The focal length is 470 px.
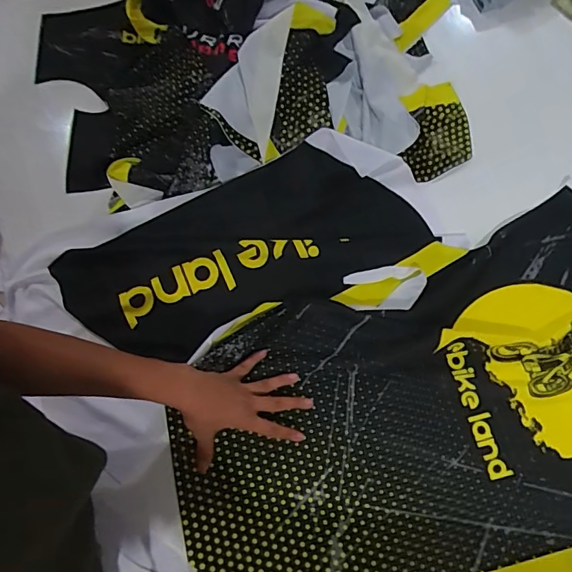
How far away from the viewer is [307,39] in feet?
2.467

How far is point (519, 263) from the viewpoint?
70.8 cm

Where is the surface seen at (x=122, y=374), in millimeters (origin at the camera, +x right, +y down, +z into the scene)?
(-183, 99, 531)

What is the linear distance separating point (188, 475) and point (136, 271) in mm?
302

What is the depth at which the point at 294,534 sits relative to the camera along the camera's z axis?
1.964 feet

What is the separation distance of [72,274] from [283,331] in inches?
13.05

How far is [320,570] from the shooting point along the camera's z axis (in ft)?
1.919

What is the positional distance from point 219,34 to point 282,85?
169 mm

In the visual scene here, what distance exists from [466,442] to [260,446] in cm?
27.5

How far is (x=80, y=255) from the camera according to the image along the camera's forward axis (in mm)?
723

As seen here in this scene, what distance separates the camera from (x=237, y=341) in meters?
0.646

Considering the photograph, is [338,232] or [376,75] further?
[376,75]

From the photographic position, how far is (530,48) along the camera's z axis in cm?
85.9

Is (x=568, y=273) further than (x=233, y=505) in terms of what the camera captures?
Yes

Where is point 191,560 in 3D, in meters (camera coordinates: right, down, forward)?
(-0.119, 0.343, 0.592)

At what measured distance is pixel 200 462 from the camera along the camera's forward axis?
0.626 m

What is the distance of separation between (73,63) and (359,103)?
534 mm

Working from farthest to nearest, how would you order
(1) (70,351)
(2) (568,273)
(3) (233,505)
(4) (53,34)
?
(4) (53,34)
(2) (568,273)
(3) (233,505)
(1) (70,351)

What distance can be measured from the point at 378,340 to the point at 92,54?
0.740m

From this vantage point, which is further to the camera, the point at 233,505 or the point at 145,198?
the point at 145,198

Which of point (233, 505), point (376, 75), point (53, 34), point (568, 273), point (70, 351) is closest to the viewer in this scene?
point (70, 351)

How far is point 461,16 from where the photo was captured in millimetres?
875

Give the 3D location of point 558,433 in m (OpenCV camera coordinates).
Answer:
(0.363, 0.197, 0.631)
